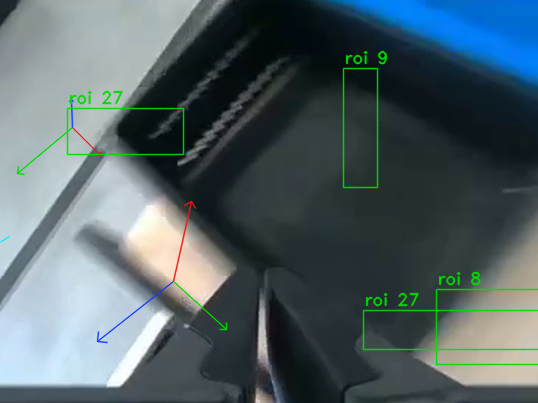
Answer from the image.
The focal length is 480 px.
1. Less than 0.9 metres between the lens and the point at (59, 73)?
No
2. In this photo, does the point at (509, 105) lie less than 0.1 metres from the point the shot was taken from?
No
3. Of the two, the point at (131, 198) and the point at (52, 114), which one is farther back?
The more distant is the point at (52, 114).
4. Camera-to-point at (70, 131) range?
Approximately 1.84 metres.
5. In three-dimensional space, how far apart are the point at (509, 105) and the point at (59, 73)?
I'd say 2.13 metres.
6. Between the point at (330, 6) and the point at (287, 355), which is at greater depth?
It's the point at (330, 6).
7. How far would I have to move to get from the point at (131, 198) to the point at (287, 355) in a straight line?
Approximately 1.59 metres.
